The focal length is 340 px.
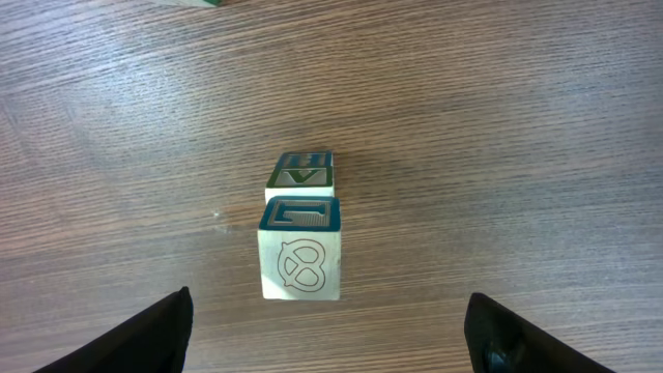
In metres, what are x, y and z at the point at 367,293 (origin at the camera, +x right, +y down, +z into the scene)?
(0.028, 0.077, 0.238)

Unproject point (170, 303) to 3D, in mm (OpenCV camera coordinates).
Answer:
(-40, 30, 84)

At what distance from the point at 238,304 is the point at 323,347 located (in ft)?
0.24

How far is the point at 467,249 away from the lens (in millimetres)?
225

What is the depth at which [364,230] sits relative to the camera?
220mm

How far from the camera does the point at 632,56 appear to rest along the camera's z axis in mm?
182

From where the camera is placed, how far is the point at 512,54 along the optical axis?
0.18 m

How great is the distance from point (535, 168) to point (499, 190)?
0.02m

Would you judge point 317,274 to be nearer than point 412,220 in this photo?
Yes

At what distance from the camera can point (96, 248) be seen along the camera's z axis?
225 millimetres

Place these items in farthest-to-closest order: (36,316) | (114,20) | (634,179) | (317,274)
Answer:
(36,316)
(634,179)
(114,20)
(317,274)

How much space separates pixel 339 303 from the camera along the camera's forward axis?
241 mm

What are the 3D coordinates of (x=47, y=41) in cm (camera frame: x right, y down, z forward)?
(-15.2, -7.7, 18.0)

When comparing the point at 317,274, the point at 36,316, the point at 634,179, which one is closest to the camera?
the point at 317,274

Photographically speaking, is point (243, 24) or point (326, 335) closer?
point (243, 24)

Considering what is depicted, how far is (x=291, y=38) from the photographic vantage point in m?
0.18

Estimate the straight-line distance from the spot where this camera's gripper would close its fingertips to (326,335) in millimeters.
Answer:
175

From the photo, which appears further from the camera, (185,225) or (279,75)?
(185,225)

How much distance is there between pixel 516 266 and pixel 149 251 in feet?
0.82

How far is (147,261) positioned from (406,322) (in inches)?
7.44

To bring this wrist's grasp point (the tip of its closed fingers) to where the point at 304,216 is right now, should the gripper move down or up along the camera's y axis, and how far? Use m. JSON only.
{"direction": "up", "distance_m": 0.023}

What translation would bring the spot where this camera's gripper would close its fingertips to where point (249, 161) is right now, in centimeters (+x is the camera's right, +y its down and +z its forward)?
(-4.8, -4.9, 10.8)

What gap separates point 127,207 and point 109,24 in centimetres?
10.7

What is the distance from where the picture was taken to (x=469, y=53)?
7.14 inches

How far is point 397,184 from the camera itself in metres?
0.21

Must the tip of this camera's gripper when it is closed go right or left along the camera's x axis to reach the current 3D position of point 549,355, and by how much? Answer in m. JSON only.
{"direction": "right", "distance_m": 0.041}

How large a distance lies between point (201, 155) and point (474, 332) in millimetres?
171
